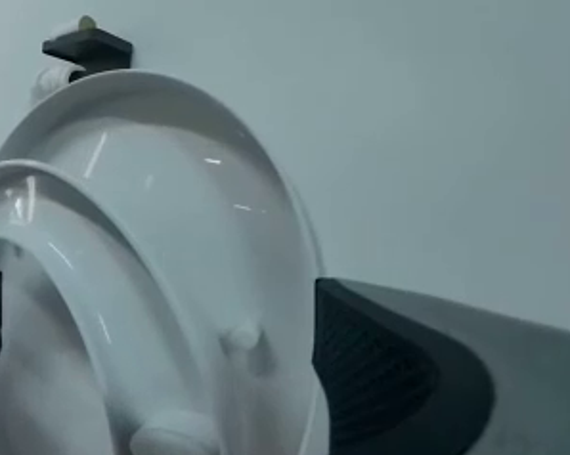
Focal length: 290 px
Given the point at (x=295, y=43) and the point at (x=197, y=312), return the one closer to the camera.
=> the point at (x=197, y=312)
farther from camera: the point at (x=25, y=75) or the point at (x=366, y=98)?
=> the point at (x=25, y=75)
How far does the point at (x=192, y=251) lie from the point of view of this shot (metres)? Roughly is fine.
=> around 0.19 m
Give an estimate of the distance between the point at (x=373, y=121) and the point at (x=197, y=312). Use metres. Roughly is fine.
=> around 0.28 m
what is distance of the point at (x=173, y=18) to the camera
Use metres. Roughly is fine.
=> around 0.36 m
Estimate the camera's range to the point at (x=373, y=121). Use metres. Roughly is fine.
=> around 0.34 m
